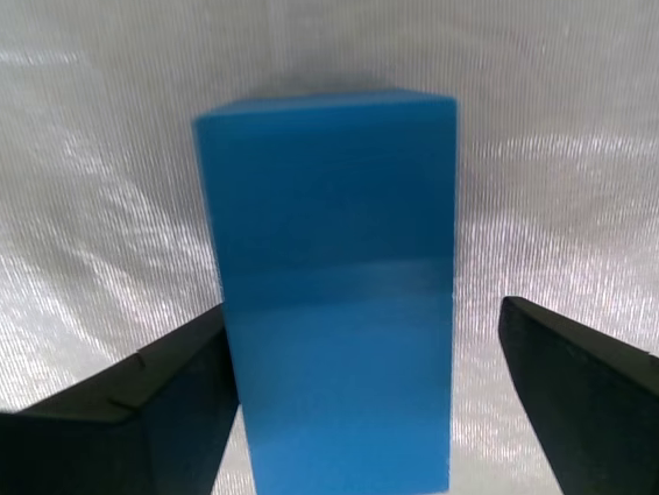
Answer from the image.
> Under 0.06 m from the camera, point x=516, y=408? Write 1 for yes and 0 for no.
0
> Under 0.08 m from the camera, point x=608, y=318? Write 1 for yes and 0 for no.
0
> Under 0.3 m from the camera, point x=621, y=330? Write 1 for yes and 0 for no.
1
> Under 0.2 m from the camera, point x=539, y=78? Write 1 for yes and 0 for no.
1
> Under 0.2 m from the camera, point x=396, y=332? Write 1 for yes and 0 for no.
1
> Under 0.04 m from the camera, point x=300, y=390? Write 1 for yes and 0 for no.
0
